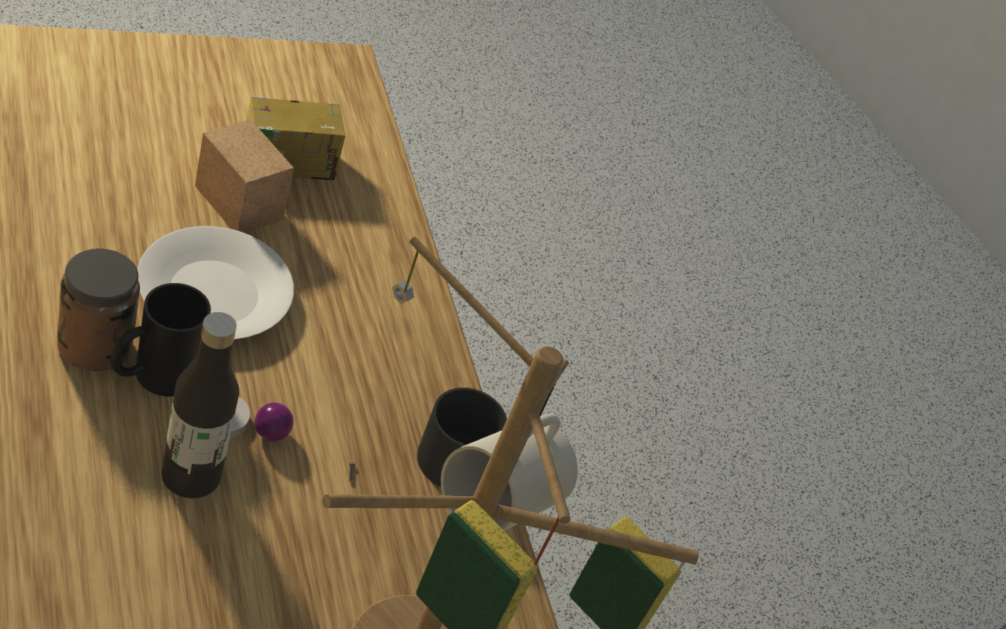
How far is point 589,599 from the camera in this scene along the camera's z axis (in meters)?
1.25

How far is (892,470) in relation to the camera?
303.1 cm

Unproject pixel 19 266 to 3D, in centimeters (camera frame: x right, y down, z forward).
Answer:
(-53.6, -5.4, 155.6)

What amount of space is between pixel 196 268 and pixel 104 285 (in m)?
0.21

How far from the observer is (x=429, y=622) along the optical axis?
128.5 centimetres

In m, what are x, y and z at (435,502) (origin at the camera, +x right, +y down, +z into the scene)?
(-0.054, 0.150, 1.122)

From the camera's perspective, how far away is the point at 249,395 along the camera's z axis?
4.988 ft

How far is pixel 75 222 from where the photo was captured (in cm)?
162.2

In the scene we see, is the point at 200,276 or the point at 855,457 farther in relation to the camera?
the point at 855,457

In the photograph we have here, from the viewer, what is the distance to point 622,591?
1.21 m

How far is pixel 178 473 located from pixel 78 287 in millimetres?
213

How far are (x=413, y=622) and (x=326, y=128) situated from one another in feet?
2.16

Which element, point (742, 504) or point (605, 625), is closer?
point (605, 625)

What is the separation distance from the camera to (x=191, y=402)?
1.31 metres

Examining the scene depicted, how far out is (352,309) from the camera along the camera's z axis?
1.65m

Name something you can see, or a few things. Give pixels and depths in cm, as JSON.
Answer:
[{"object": "bottle", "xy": [203, 413], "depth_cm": 131.6}, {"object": "mug", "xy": [163, 342], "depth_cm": 142.9}]

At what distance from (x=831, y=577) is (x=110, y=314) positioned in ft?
5.89
